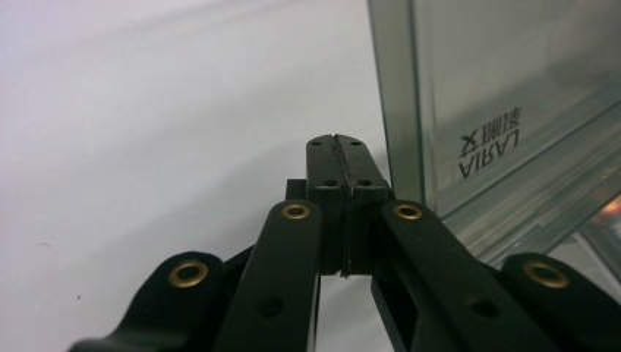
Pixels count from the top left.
the point at (114, 118) distance to camera: 13.3 centimetres
measured depth of the point at (100, 248): 11.5 centimetres
closer: the point at (296, 94) or the point at (194, 182): the point at (194, 182)
distance the point at (114, 118) to the point at (18, 99): 3.8 centimetres
